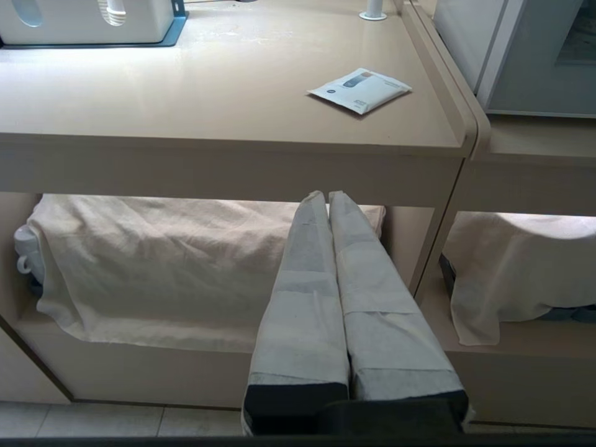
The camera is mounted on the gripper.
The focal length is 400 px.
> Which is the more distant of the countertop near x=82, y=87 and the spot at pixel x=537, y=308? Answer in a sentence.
The spot at pixel x=537, y=308, it's more distant.
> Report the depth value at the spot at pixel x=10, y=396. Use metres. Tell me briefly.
1.086 meters or so.
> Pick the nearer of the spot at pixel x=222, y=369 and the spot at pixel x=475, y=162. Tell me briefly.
the spot at pixel x=475, y=162
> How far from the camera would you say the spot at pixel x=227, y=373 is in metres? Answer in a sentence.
It's roughly 0.958 meters from the lens.
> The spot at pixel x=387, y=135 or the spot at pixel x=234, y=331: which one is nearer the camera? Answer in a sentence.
The spot at pixel x=387, y=135 is closer to the camera.
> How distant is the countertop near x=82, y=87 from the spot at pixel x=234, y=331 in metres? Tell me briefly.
Best guess: 0.539 meters.
